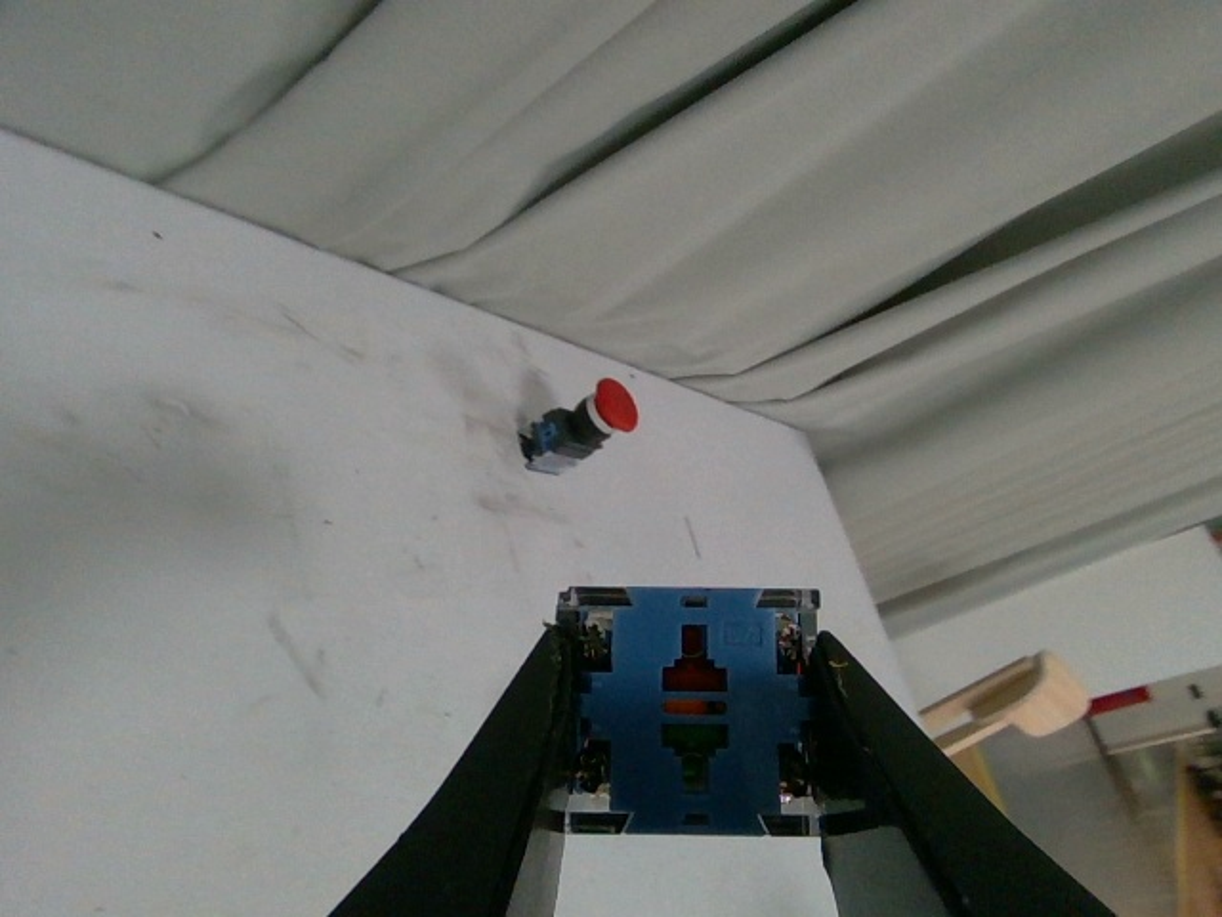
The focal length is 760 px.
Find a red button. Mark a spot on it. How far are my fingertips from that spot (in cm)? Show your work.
Where the fingertips would meet: at (678, 629), depth: about 10.2 cm
Red button: at (613, 400), depth: about 48.2 cm
Ahead = object depth - fingertip depth = 48.2 - 10.2 = 38.0 cm
Right of the fingertips: about -0.8 cm
Down from the fingertips: about -6.5 cm
Straight-line distance = sqrt(ahead^2 + right^2 + down^2) = sqrt(38.0^2 + (-0.8)^2 + (-6.5)^2) = 38.6 cm
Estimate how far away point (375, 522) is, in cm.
38.5
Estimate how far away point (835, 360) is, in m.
0.718
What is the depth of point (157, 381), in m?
0.324
